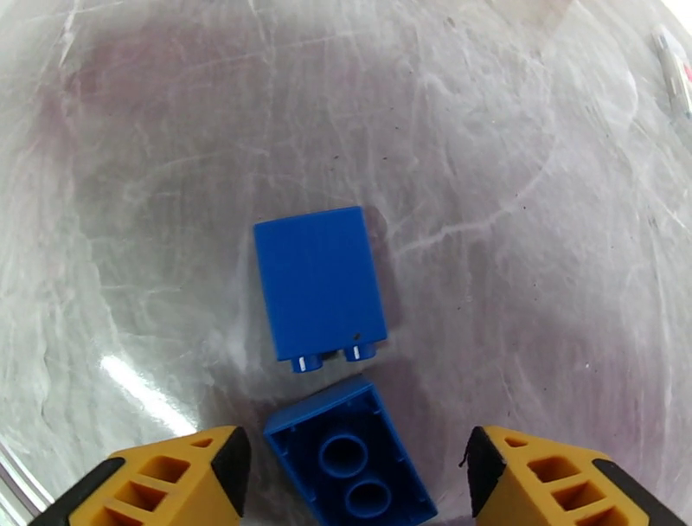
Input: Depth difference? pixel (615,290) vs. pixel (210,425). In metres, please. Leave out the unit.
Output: 0.028
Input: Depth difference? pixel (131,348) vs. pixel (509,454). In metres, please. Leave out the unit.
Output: 0.032
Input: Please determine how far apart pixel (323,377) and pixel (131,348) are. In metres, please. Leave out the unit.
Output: 0.066
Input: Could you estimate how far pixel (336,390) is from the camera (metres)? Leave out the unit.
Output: 0.100
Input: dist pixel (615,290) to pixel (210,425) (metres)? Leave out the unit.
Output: 0.171
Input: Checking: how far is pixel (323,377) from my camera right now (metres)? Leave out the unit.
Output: 0.110
